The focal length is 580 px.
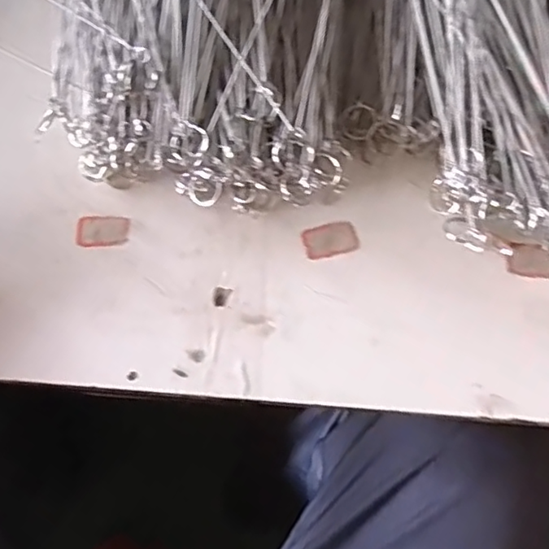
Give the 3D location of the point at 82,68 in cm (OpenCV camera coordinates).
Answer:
(-13.8, -14.7, 39.0)

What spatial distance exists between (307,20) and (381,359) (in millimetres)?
241

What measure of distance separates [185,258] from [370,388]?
0.469 feet

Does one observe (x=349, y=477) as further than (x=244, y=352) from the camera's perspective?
Yes

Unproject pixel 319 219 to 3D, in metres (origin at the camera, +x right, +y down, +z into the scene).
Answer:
(0.030, -0.039, 0.407)

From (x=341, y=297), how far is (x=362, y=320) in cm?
1.9

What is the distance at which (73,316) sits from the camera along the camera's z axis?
37.5cm

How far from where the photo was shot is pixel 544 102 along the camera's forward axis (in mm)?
391

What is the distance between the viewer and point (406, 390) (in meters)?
0.374

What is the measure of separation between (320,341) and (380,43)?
22.0cm

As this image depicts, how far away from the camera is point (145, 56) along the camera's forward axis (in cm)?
37.5

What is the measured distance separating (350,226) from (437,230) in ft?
0.186

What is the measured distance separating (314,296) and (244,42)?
180mm

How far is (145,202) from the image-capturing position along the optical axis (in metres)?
0.404

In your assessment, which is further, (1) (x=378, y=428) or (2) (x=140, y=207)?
(1) (x=378, y=428)

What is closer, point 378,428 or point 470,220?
point 470,220

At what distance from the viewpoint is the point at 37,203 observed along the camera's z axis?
0.403 meters

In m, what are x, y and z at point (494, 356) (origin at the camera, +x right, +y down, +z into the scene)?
(0.133, 0.048, 0.385)

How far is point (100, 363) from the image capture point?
36.5 cm

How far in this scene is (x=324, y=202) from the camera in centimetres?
41.0

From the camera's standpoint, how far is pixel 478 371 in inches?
15.00
